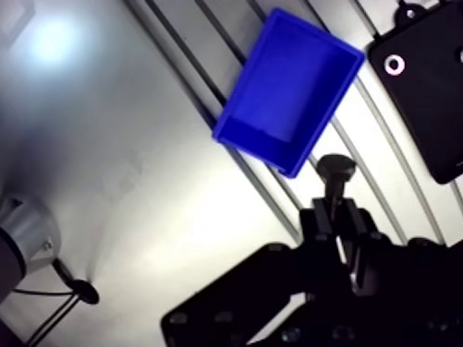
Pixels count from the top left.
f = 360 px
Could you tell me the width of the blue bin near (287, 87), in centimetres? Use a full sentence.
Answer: To fit around the blue bin near (287, 87), the fingers should spread 10.2 centimetres.
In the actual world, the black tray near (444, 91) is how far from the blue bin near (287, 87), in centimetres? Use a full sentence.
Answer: The distance of the black tray near (444, 91) from the blue bin near (287, 87) is about 19.6 centimetres.
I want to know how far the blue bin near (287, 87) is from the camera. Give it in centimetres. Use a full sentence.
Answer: From where the picture was taken, the blue bin near (287, 87) is about 41.6 centimetres away.
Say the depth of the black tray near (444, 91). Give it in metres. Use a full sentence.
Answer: The estimated depth of the black tray near (444, 91) from the camera is 0.394 metres.
